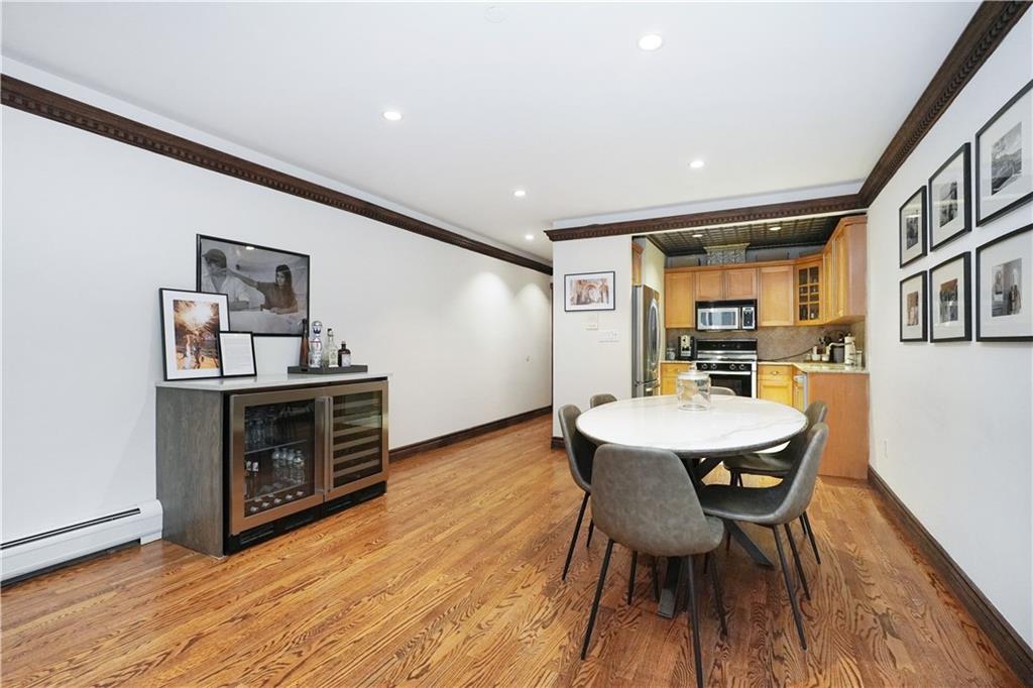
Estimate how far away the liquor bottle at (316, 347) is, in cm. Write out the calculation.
Edges: (315, 320), (315, 368)
Actual size ≈ 34.9 cm
Size in pixels = 368 - 320 = 48 px
Focal length ≈ 460 px
Depth = focal length · actual size / size in pixels = 460 · 34.9 / 48 = 334.5 cm
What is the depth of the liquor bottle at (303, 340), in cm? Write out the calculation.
Edges: (306, 318), (303, 368)
Actual size ≈ 36.3 cm
Size in pixels = √((306 - 303)² + (368 - 318)²) = 50 px
Depth = focal length · actual size / size in pixels = 460 · 36.3 / 50 = 334.0 cm
